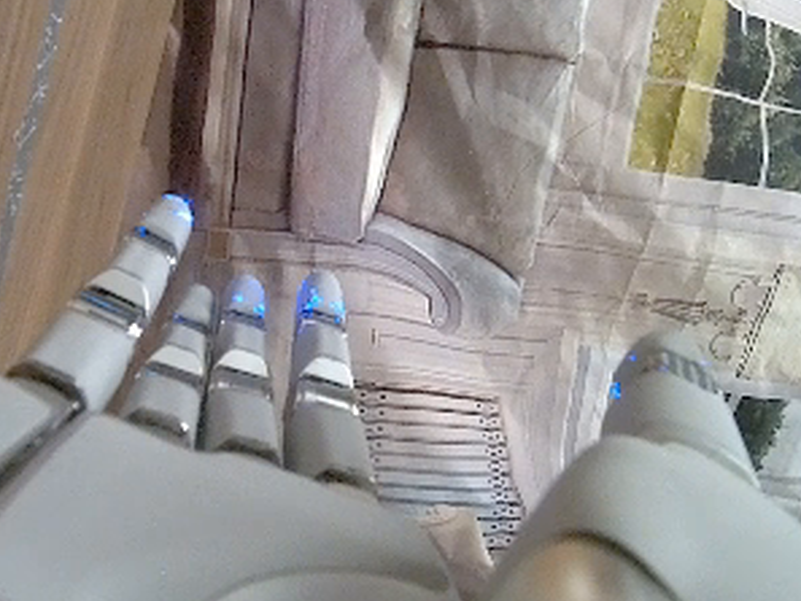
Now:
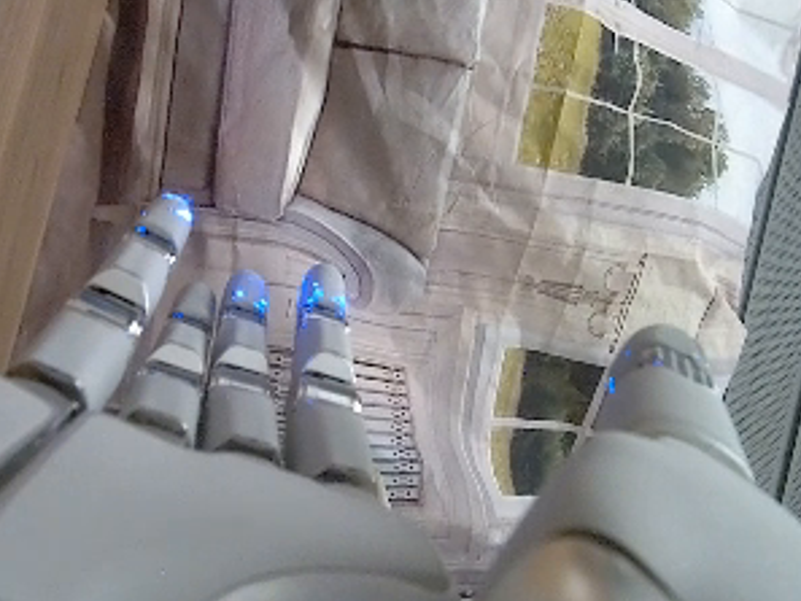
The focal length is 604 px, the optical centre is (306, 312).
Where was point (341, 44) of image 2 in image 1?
[424, 44]
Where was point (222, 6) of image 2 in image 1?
[294, 11]
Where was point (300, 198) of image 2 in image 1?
[381, 215]
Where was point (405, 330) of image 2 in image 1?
[498, 356]
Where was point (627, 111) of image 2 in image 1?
[757, 102]
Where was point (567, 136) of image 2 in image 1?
[688, 134]
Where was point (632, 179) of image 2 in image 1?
[766, 180]
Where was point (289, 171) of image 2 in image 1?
[369, 186]
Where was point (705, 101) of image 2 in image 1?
out of view
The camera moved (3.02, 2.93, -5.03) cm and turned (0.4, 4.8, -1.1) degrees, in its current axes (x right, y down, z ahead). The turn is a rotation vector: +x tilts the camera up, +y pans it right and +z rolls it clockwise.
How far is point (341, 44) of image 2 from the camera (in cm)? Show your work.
In image 1: (424, 44)
Lens distortion: small, but non-square pixels can throw off triangulation
Depth ≈ 62.2 cm
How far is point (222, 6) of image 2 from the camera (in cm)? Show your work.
In image 1: (294, 11)
Lens distortion: small, but non-square pixels can throw off triangulation
Depth ≈ 58.6 cm
